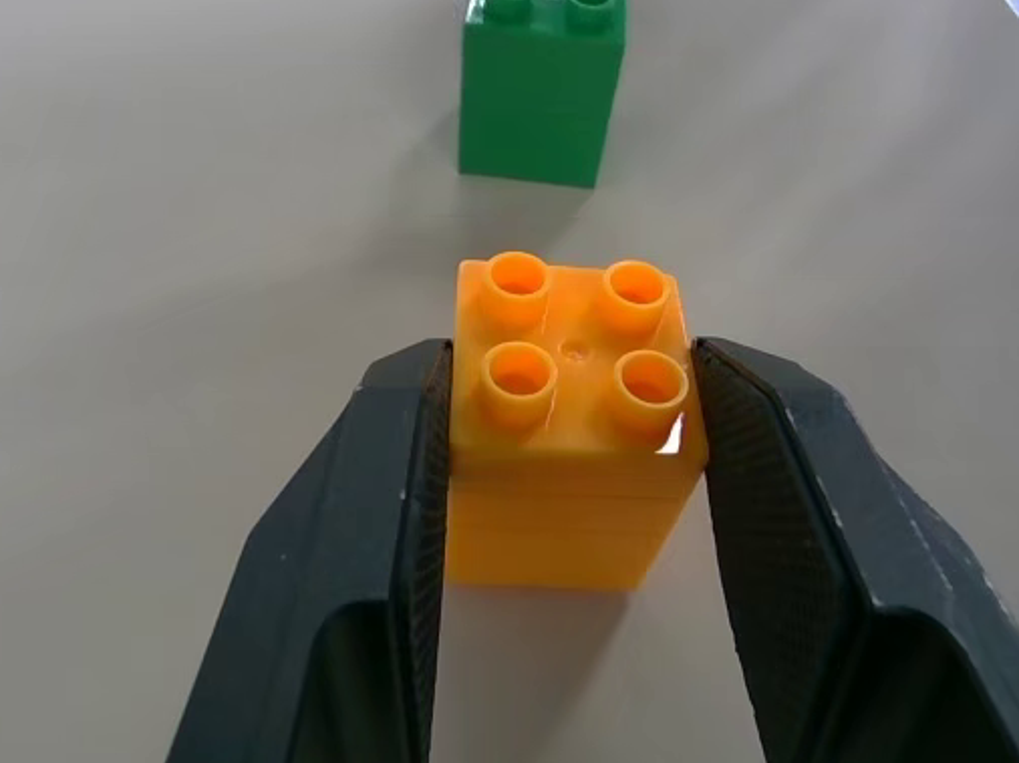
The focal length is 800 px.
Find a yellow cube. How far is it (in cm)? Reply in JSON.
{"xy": [572, 415], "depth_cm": 9.4}
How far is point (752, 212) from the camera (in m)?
0.173
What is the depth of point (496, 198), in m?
0.174
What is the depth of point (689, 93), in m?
0.199
